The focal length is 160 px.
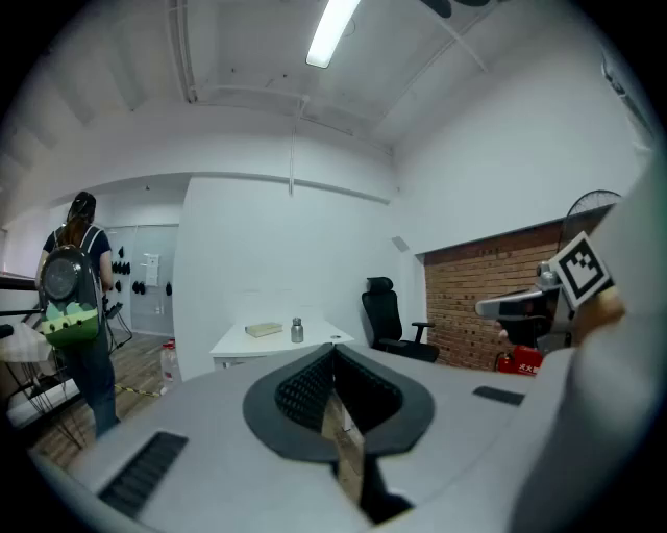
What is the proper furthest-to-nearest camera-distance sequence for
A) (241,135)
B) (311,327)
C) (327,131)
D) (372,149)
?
(372,149)
(327,131)
(241,135)
(311,327)

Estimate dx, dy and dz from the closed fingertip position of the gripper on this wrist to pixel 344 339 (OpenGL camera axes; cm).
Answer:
(6.1, -41.0, -81.8)

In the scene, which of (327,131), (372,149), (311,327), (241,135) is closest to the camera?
(311,327)

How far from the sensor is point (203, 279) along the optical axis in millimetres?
1133

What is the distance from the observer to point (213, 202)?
1.224m

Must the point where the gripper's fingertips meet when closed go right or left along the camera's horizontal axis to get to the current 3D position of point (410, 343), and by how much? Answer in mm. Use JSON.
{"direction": "right", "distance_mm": 830}

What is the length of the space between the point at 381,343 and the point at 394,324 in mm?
470

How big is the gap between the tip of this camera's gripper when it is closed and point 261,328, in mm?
1099

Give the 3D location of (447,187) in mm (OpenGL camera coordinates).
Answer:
(1235, 847, -1377)

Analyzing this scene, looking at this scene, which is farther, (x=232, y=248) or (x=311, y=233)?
(x=311, y=233)

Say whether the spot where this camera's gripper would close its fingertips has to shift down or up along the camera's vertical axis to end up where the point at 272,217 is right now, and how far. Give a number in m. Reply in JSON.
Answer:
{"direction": "up", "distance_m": 0.529}

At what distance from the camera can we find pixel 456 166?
1.234m

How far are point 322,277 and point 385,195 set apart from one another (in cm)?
138.4

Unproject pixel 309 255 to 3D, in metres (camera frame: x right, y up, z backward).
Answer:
(-0.237, 0.102, -1.515)

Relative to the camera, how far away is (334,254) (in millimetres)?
1616

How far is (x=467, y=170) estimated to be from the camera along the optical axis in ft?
3.734

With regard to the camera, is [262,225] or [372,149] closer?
[262,225]

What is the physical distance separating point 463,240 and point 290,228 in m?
1.710

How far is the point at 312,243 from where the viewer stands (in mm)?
1541

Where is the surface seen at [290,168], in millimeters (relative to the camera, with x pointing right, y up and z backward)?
(-461, 1052, -1495)

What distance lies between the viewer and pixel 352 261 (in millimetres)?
1686

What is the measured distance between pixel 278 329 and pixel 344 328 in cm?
72.7

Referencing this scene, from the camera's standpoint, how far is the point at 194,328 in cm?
104.3

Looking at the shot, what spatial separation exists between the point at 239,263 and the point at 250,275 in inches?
5.74

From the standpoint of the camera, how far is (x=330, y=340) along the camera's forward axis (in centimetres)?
90.8

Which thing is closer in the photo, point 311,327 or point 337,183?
point 311,327

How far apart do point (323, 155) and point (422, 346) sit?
2419 millimetres
